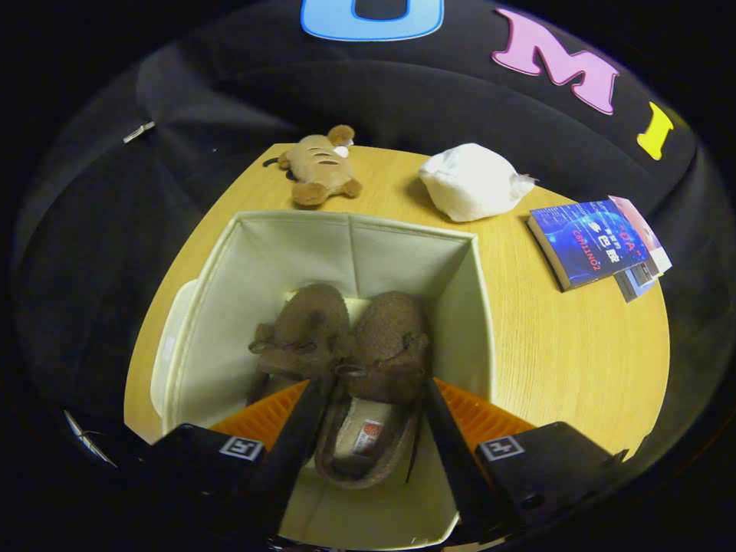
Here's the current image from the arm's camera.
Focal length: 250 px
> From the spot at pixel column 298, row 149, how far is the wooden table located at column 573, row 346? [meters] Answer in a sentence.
The wooden table located at column 573, row 346 lies at a distance from the spot at pixel column 298, row 149 of about 0.638 m.
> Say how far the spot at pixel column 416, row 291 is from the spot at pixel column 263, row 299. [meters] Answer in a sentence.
Taking depth into account, the spot at pixel column 416, row 291 and the spot at pixel column 263, row 299 are 0.151 m apart.
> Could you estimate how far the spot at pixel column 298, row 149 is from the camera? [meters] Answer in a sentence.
The z-distance from the camera to the spot at pixel column 298, row 149 is 0.433 m.
